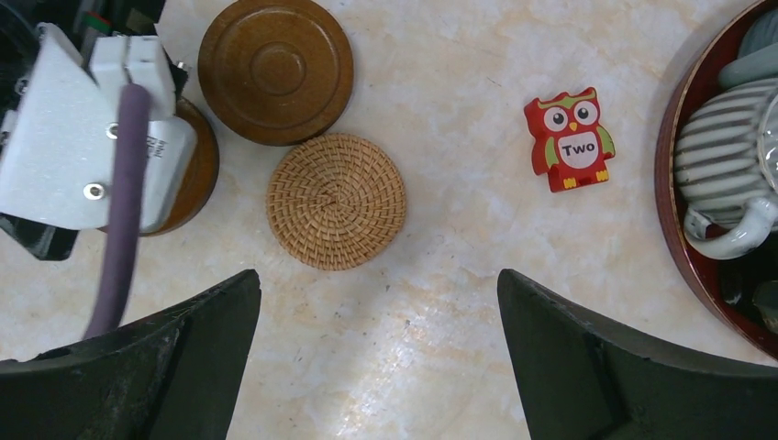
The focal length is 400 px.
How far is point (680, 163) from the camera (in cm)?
27.5
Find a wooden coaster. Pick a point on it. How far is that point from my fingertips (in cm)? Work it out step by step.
Where the fingertips would meet: at (378, 277), depth ≈ 14.9 cm
Wooden coaster: at (276, 61), depth ≈ 28.6 cm
Forward = object depth - fingertip depth = 28.6 - 14.9 = 13.7 cm
Right of the fingertips ≈ -7.8 cm
Down from the fingertips ≈ -13.7 cm
Distance = √(forward² + right² + down²) = √(13.7² + (-7.8)² + (-13.7)²) = 20.9 cm
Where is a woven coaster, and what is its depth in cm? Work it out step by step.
Pixel: (336, 192)
Opposite edges: (287, 250), (383, 153)
Span in pixels = √((383 - 287)² + (250 - 153)²) = 136 px
Real span ≈ 9.8 cm
Distance from the camera = focal length · real span / span in pixels = 400 · 9.8 / 136 = 28.8 cm
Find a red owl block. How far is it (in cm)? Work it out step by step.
Pixel: (573, 148)
Opposite edges: (561, 94), (579, 186)
Span in pixels = √((579 - 561)² + (186 - 94)²) = 94 px
Real span ≈ 6.8 cm
Distance from the camera = focal length · real span / span in pixels = 400 · 6.8 / 94 = 28.9 cm
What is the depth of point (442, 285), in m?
0.293
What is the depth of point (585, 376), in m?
0.085
